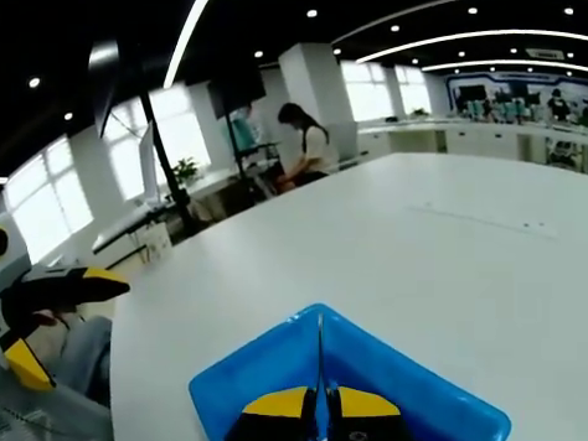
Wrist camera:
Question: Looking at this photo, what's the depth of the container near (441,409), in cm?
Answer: It's roughly 9.8cm from the lens.

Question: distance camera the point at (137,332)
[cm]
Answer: I'd say 32.0cm.

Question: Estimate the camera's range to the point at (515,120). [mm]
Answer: Roughly 3280mm.

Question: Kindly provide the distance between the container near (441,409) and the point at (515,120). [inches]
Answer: That's roughly 214.2in.

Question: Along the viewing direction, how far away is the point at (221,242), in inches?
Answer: Around 22.7in.

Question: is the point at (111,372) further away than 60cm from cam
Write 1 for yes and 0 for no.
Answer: 0

